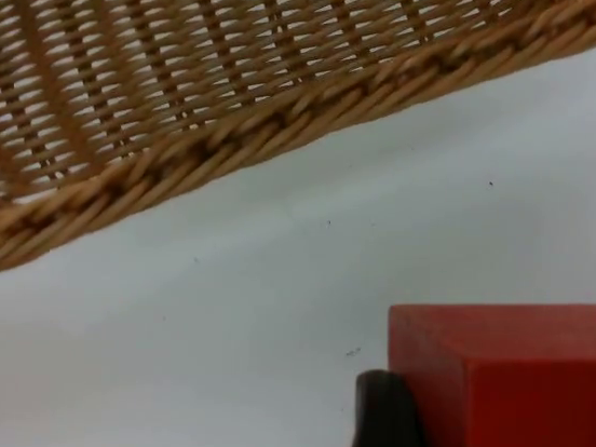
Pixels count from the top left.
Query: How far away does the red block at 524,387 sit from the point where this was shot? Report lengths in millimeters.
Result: 85 millimeters
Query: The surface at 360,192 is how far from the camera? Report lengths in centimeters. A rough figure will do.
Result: 50 centimeters
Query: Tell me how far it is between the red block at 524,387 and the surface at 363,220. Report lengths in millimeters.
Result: 408 millimeters
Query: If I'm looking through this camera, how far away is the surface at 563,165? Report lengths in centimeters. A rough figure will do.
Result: 53 centimeters
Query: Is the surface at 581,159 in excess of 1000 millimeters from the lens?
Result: no
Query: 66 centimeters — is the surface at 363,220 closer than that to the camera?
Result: yes
